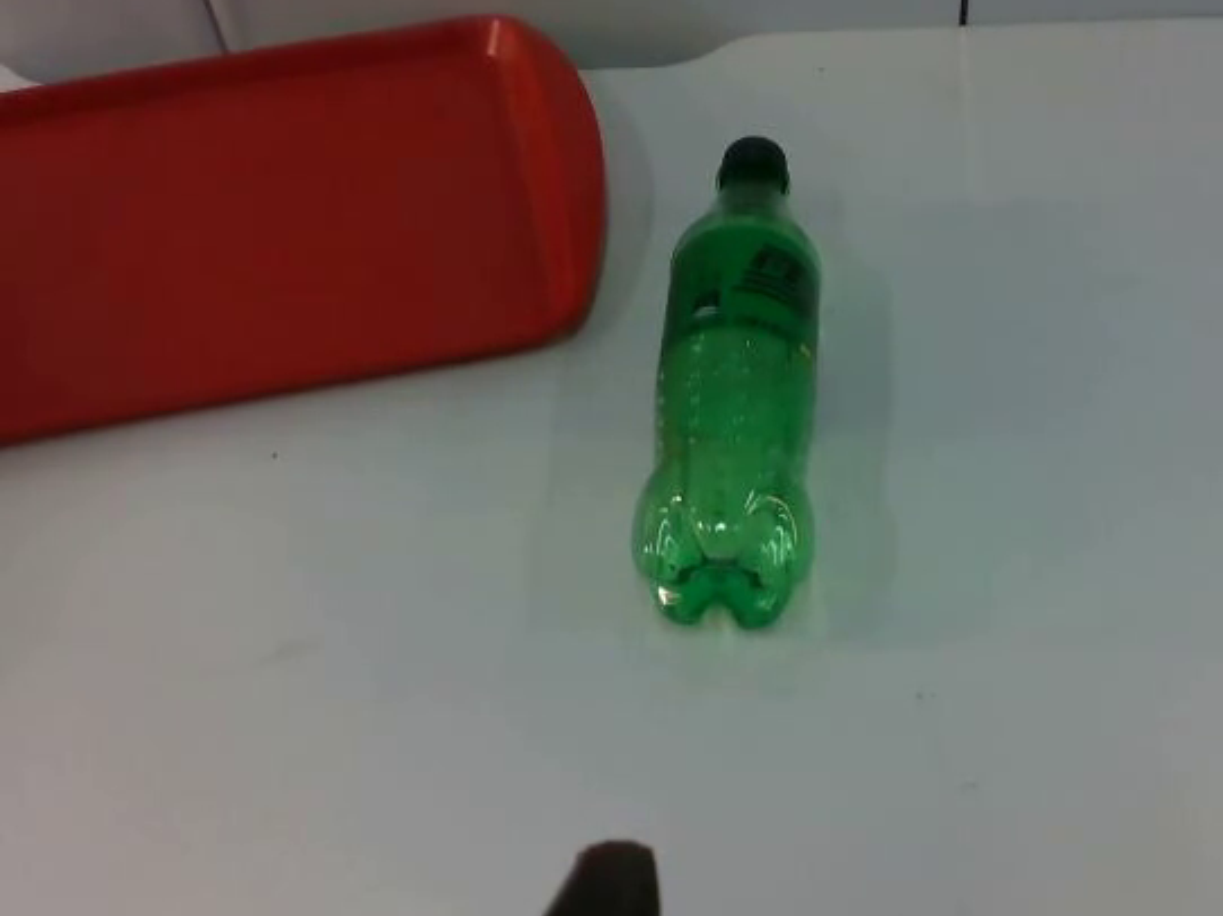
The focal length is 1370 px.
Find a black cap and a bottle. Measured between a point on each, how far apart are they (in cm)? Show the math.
Black cap: pixel (754, 159), depth ≈ 59.5 cm
Bottle: pixel (725, 513), depth ≈ 45.4 cm
Difference in the image plane ≈ 15.8 cm
Depth difference = 59.5 - 45.4 = 14.1 cm
Total distance = sqrt(difference in the image plane^2 + depth difference^2) = sqrt(15.8^2 + 14.1^2) = 21.2 cm
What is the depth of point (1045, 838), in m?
0.43
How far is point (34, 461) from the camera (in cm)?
55.8
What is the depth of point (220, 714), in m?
0.47
